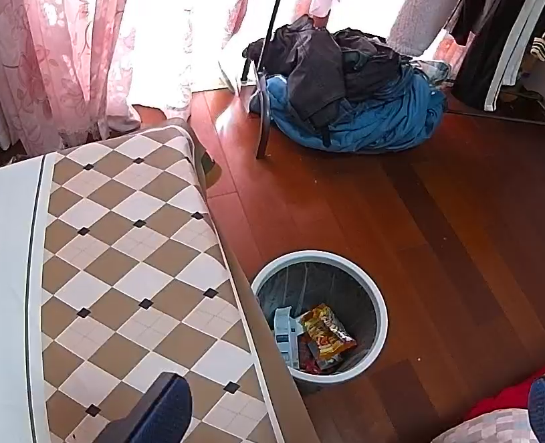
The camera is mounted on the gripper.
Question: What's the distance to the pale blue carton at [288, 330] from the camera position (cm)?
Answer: 85.4

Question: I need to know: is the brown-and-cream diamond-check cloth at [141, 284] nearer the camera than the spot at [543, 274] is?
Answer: Yes.

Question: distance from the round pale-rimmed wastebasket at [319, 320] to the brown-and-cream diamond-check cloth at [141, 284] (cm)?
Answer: 44.8

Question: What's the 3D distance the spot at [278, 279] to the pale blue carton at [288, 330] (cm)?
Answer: 14.6

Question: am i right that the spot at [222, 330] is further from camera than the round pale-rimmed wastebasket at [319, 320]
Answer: No.

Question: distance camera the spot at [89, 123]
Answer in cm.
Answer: 117.8

